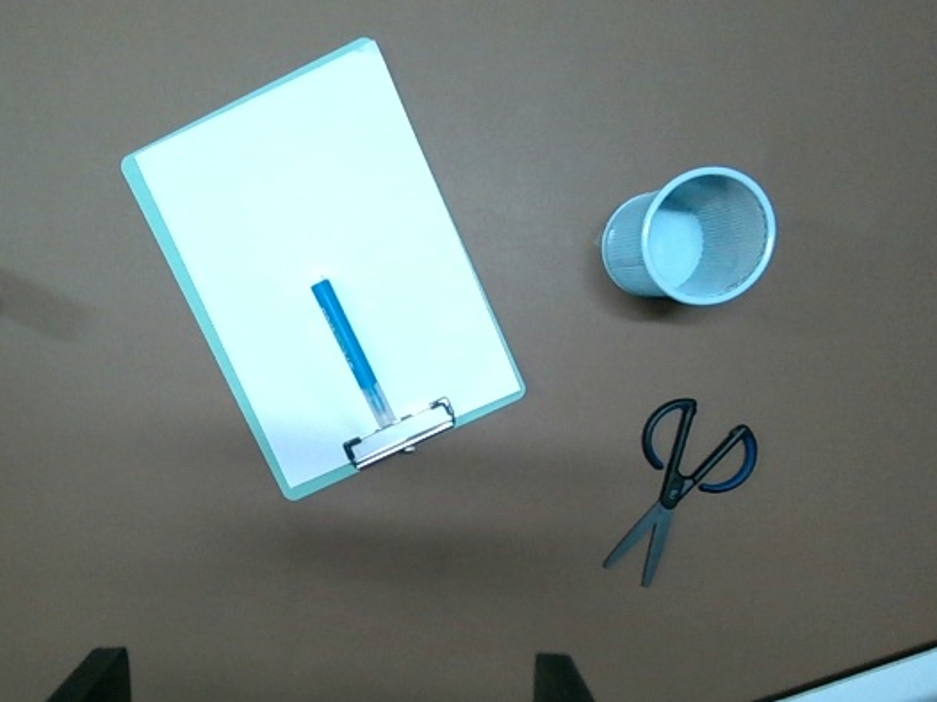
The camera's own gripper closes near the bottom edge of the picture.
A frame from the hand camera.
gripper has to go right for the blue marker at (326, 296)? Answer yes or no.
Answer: No
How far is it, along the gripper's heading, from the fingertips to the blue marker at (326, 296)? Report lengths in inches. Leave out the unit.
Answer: 15.8
